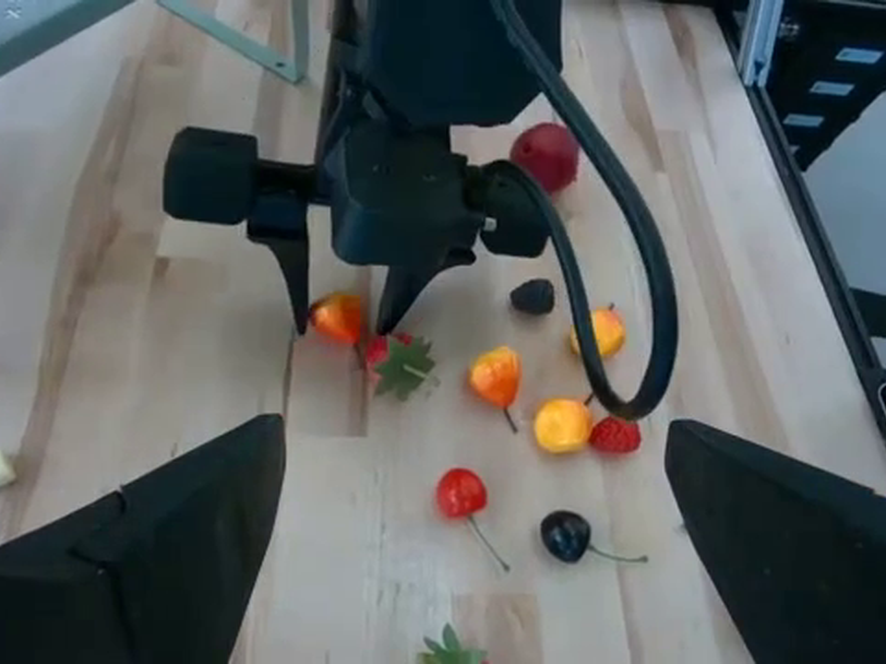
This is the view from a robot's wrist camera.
1. Which way, and how far, should the hand shift sideways to be centered on the dark cherry at (565, 535)? Report lengths in inches. Round it.
2 to the right
2. How far does the hand have to reach forward to get level with the dark cherry at (565, 535)? Report lengths in inches. Round it. Number only.
6
3. Along the tool's up/down axis, how far is the dark cherry at (565, 535) from the gripper's pointing line? Report lengths in inches. Round it.
5 down
